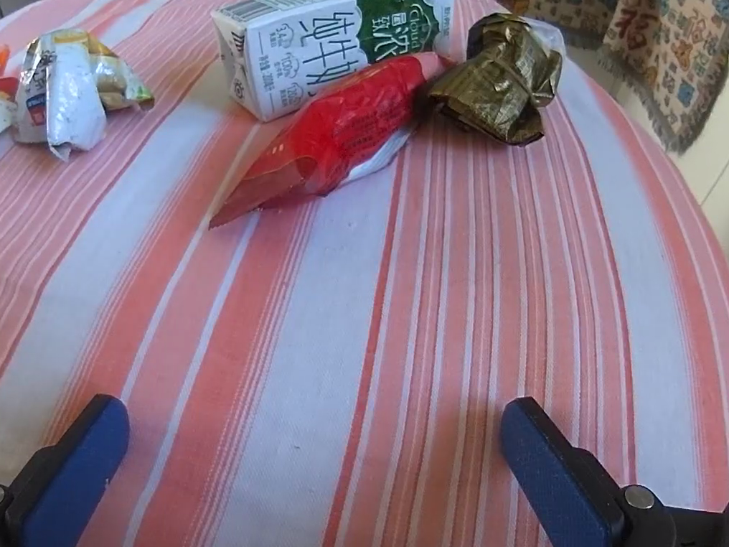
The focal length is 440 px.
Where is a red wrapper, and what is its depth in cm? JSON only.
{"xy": [346, 124], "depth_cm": 14.5}
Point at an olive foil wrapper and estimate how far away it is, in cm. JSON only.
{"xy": [509, 75], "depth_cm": 15.8}
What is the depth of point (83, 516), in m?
0.076
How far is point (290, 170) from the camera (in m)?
0.129
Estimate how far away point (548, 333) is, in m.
0.117
